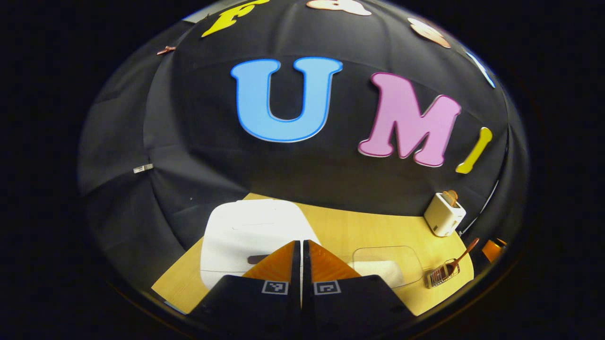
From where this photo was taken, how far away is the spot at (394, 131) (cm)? Roughly 37.8 centimeters from the viewpoint.
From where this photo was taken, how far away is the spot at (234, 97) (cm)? Roughly 39.5 centimeters from the viewpoint.
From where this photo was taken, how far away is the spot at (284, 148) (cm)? Roughly 48.6 centimeters from the viewpoint.
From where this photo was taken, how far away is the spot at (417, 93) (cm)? Roughly 28.2 centimeters from the viewpoint.
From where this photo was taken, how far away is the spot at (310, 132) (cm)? Roughly 43.3 centimeters from the viewpoint.
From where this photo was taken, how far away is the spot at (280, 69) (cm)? Roughly 32.8 centimeters from the viewpoint.
